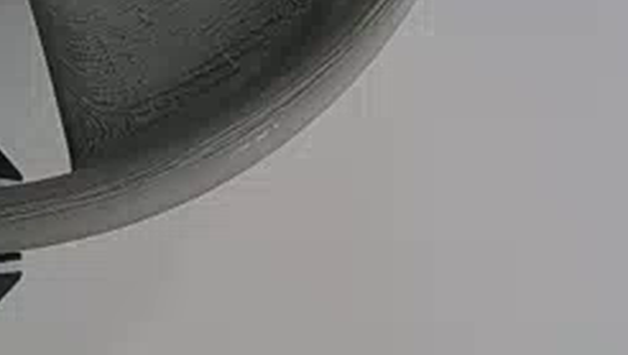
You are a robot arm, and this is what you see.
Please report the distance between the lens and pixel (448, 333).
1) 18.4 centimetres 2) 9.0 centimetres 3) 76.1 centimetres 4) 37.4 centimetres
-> 4
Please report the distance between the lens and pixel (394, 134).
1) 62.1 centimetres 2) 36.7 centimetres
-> 2
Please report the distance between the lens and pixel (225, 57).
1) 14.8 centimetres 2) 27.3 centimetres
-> 1
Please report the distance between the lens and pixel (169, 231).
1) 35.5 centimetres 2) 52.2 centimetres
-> 1
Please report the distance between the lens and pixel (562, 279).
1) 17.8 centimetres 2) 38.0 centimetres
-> 2
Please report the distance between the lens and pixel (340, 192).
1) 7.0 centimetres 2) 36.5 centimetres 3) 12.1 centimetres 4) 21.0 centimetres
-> 2
